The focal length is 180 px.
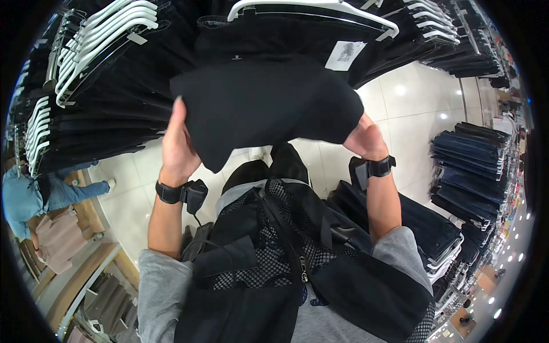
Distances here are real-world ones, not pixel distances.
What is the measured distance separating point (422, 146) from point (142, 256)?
7.460 feet

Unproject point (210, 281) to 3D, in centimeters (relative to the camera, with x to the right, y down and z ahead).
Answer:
(-9.6, 17.3, 23.0)

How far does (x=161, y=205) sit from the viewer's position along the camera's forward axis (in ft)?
0.903

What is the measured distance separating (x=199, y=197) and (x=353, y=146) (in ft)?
0.945

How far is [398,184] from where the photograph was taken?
4.545ft

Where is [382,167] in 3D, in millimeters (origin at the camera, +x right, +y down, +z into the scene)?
(211, -13, 283)

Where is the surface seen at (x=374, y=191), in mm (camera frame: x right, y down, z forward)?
(219, 36, 322)

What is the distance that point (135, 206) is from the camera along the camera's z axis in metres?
1.277

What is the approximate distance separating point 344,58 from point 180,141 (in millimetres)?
443

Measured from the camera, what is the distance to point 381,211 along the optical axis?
319 millimetres

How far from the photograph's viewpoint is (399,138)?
1.276 m

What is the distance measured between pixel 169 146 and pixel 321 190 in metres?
1.381

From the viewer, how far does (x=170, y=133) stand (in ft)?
0.670

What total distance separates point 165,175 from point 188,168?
0.136 feet

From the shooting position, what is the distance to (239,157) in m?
1.298

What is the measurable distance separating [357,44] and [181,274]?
2.040 ft

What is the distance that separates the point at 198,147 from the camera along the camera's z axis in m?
0.233

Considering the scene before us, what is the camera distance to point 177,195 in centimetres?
28.2
